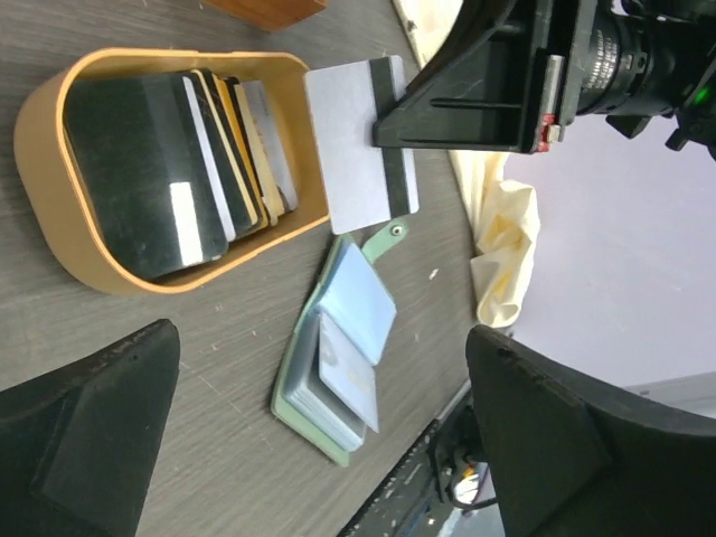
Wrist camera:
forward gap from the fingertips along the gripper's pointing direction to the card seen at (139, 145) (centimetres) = 9
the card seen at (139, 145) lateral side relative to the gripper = left
